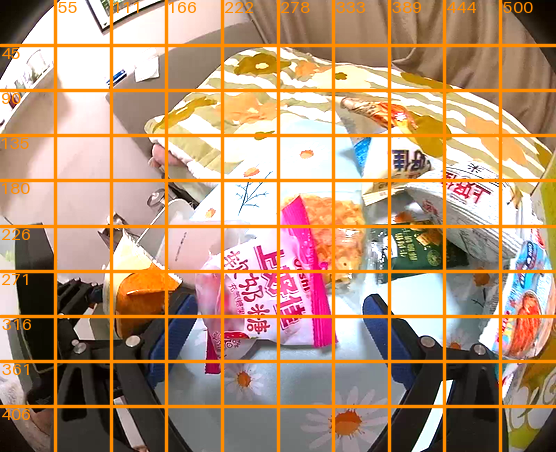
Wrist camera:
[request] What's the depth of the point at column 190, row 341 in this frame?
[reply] 6.6 in
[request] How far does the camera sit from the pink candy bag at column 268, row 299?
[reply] 5.0 in
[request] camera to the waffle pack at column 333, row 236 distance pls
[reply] 6.3 in
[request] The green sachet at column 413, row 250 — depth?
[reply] 6.0 in
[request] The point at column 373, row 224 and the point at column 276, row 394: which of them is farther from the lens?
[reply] The point at column 373, row 224
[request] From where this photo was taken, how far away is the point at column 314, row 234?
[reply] 6.5 in
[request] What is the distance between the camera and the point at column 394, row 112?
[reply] 5.9 in
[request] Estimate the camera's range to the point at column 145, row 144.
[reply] 36.8 in
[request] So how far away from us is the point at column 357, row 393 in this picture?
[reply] 4.7 in
